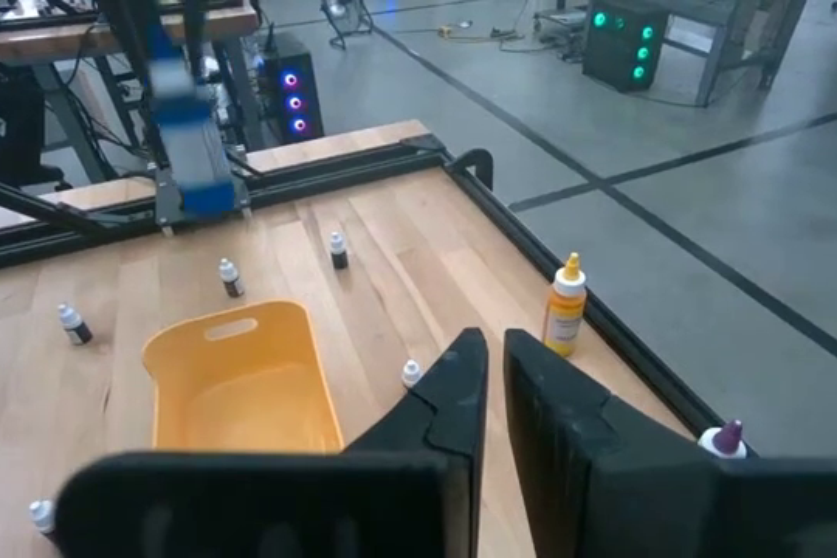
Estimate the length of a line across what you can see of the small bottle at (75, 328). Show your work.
Real size ≈ 4.7 cm
Opposite edges: (61, 306), (86, 343)
Size in pixels = √((86 − 61)² + (343 − 306)²) = 45 px
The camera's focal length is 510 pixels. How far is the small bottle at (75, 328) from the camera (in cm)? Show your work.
Distance = focal length × real size ÷ size in pixels = 510 × 4.7 ÷ 45 = 53.3 cm
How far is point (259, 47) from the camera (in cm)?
273.3
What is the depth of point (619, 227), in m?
2.117
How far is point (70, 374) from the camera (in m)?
0.507
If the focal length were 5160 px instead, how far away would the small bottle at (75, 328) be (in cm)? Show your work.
Distance = focal length × real size ÷ size in pixels = 5160 × 4.7 ÷ 45 = 538.9 cm
